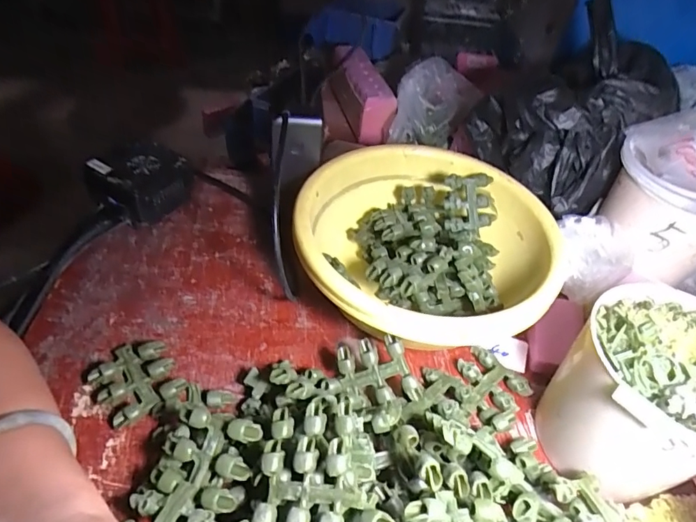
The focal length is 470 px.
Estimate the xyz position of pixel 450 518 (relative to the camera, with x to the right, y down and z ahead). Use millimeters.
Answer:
(55, 137, 250)

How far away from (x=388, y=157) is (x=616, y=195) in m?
0.219

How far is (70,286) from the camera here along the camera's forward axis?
418mm

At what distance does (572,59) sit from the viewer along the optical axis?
58.1 cm

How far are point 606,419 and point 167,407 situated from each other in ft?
0.969

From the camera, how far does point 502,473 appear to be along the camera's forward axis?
0.916ft

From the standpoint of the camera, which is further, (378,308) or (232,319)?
(232,319)

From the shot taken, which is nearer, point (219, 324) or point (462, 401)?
point (462, 401)

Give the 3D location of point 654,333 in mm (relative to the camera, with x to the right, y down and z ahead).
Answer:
(189, 45, 289)

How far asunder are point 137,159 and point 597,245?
0.452m

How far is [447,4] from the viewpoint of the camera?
752 millimetres

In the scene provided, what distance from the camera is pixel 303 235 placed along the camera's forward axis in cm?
37.6

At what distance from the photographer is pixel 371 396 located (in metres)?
0.372

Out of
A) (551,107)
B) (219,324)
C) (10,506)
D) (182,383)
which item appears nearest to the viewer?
(10,506)

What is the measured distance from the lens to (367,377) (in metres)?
0.364

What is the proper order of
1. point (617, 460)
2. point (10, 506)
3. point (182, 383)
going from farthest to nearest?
point (182, 383) > point (617, 460) > point (10, 506)

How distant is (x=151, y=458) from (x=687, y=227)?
0.467 m

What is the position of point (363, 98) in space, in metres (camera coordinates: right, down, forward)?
(0.021, -0.225, 0.647)

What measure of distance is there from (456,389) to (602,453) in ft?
0.336

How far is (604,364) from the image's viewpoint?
28.2 centimetres

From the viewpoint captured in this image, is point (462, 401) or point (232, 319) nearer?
point (462, 401)

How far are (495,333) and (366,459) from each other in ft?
0.444

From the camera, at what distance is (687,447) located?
0.259m
